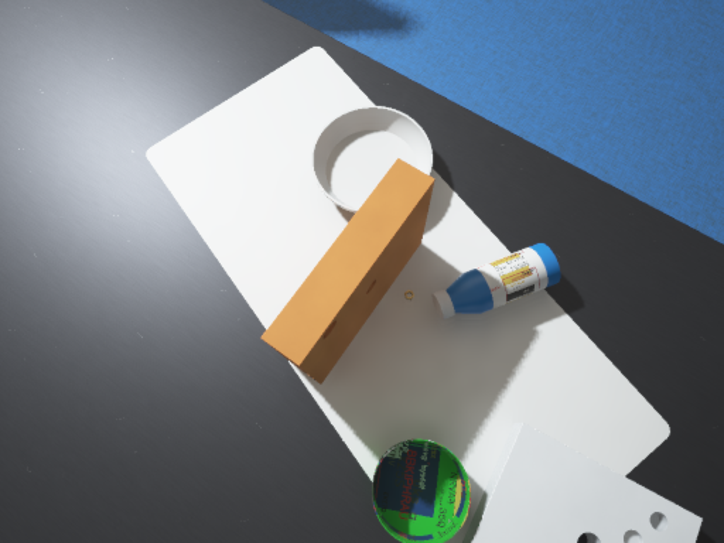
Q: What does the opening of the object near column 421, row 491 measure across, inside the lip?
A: About 9 cm.
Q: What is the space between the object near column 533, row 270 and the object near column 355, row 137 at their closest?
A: About 10 cm.
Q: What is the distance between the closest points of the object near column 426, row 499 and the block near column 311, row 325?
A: About 10 cm.
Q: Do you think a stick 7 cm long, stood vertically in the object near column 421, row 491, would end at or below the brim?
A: No.
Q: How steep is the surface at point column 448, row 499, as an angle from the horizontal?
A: About 0°.
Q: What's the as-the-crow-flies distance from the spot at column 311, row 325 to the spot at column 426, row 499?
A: About 23 cm.
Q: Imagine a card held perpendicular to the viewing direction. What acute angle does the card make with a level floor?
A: About 19°.
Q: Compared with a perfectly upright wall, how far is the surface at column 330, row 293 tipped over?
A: About 90°.
